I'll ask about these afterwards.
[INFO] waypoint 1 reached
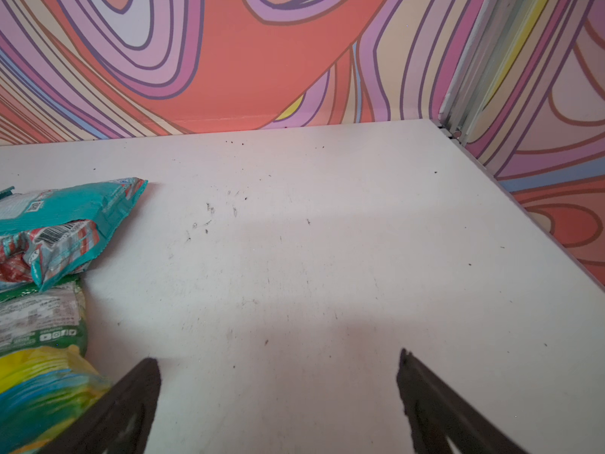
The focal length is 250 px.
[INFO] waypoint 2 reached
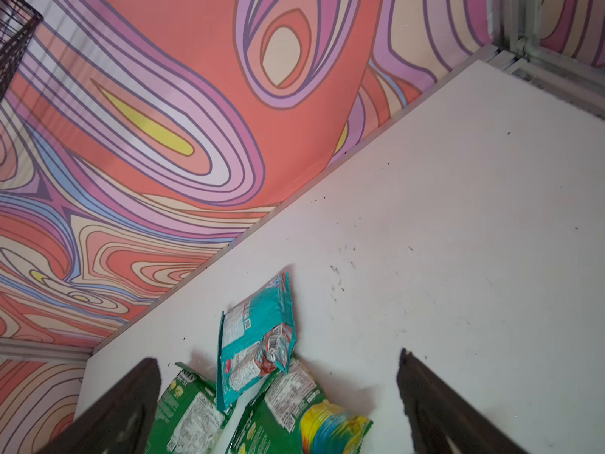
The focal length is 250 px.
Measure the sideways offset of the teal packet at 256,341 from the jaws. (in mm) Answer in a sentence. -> The off-center distance of the teal packet at 256,341 from the gripper centerline is 22 millimeters to the left.
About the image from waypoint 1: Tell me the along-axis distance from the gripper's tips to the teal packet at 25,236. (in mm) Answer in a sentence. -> Counting only the direction the gripper points, the teal packet at 25,236 is ahead of the jaw tips by 100 millimeters.
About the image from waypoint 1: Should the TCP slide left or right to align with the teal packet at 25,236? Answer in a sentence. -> The teal packet at 25,236 is positioned to the gripper's left.
